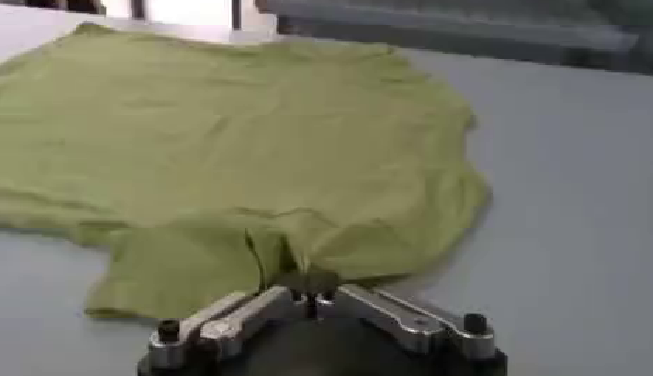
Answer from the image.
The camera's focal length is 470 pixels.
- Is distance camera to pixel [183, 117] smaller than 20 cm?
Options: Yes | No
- No
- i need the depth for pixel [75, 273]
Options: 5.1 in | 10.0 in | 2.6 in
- 10.0 in
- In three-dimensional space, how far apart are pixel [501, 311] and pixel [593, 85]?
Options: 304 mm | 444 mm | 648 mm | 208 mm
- 444 mm
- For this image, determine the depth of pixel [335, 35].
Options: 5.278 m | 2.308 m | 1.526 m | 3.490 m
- 1.526 m
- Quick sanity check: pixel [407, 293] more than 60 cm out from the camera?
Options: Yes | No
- No
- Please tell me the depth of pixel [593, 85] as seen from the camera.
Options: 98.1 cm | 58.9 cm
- 58.9 cm
